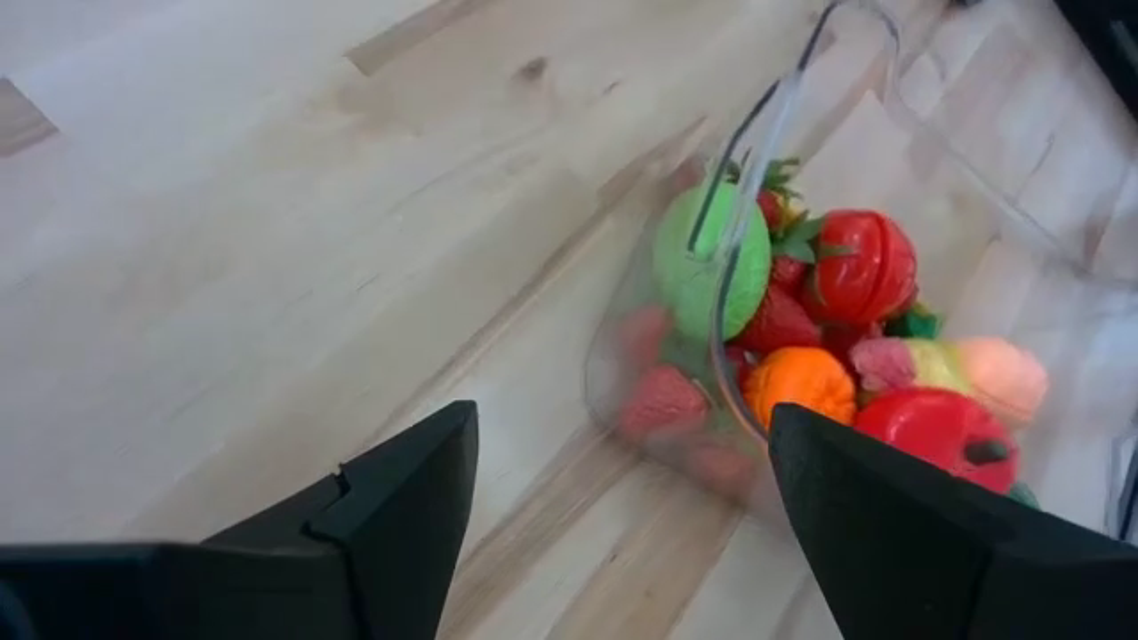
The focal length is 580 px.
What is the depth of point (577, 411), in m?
0.240
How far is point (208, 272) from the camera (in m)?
0.196
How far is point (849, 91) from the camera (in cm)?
35.5
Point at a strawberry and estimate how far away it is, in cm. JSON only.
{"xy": [665, 406], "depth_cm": 22.6}
